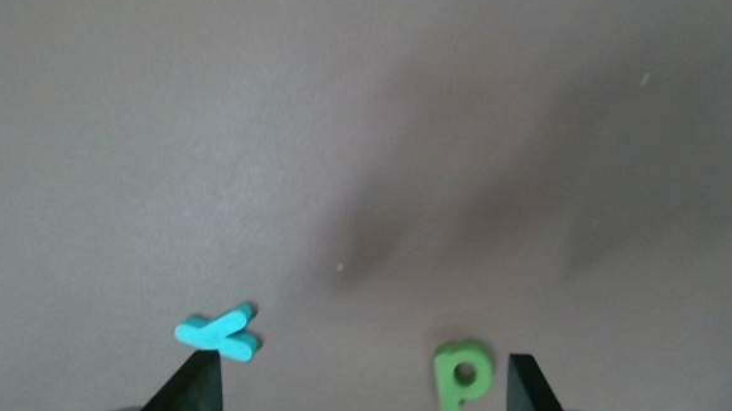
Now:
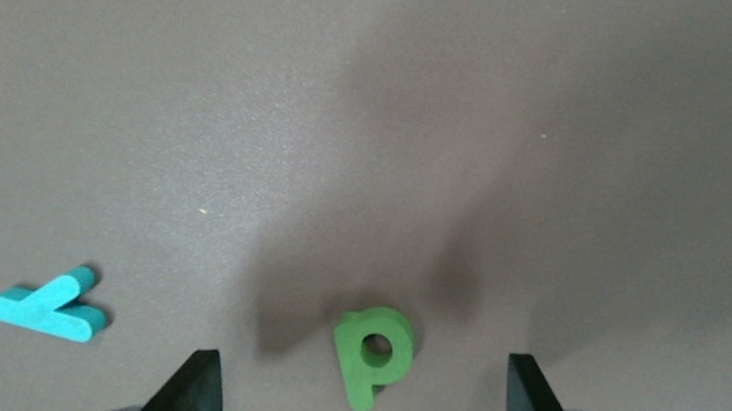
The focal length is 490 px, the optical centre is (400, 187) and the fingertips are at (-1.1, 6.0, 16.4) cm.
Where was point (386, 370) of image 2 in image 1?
[471, 389]
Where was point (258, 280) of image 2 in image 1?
[376, 318]
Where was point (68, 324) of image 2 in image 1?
[235, 348]
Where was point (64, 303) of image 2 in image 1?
[233, 331]
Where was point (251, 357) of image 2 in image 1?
[368, 376]
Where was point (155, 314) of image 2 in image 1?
[295, 341]
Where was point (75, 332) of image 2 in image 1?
[239, 353]
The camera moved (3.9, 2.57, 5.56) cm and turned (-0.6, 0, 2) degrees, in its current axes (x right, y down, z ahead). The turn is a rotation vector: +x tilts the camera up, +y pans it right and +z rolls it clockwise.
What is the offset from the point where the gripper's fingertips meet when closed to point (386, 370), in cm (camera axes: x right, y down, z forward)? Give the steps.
Match in image 1: (471, 389)
Lens distortion: small
Corrected for the turn = (471, 389) rotated by (0.6, 0, -2) degrees = (478, 380)
Parallax in x = 478 − 386 = 92 px
Pixels from centre = 478 − 400 = 78 px
Depth = (focal length × move right − pixels from centre × move ahead) / parallax = (490 × 3.9 − 78 × 5.56) / 92 = (1911 − 433.68) / 92 = 1477.32 / 92 = 16.1 cm
Right of the camera = (x − centre x) × depth / focal length = (386 − 400) × 16.1 / 490 = -0.5 cm
Down from the camera = (y − centre y) × depth / focal length = (370 − 187) × 16.1 / 490 = 6.0 cm
From the fingertips = (right, down, depth) − fingertips = (-0.5, 6.0, 16.1) − (-1.1, 6.0, 16.4) = (0.6, 0.0, -0.3) cm
Between the fingers? yes
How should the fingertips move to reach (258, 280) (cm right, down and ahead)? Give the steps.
Match in image 1: (376, 318)
Lens distortion: small
Corrected for the turn = (376, 318) rotated by (0.6, 0, -2) degrees = (381, 313)
Parallax in x = 381 − 258 = 123 px
Pixels from centre = 381 − 400 = -19 px
Depth = (focal length × move right − pixels from centre × move ahead) / parallax = (490 × 3.9 − (-19) × 5.56) / 123 = (1911 − (-105.64)) / 123 = 2016.64 / 123 = 16.4 cm
Right of the camera = (x − centre x) × depth / focal length = (258 − 400) × 16.4 / 490 = -4.8 cm
Down from the camera = (y − centre y) × depth / focal length = (280 − 187) × 16.4 / 490 = 3.1 cm
From the fingertips = (right, down, depth) − fingertips = (-4.8, 3.1, 16.4) − (-1.1, 6.0, 16.4) = (-3.7, -2.9, 0.0) cm
Between the fingers? no
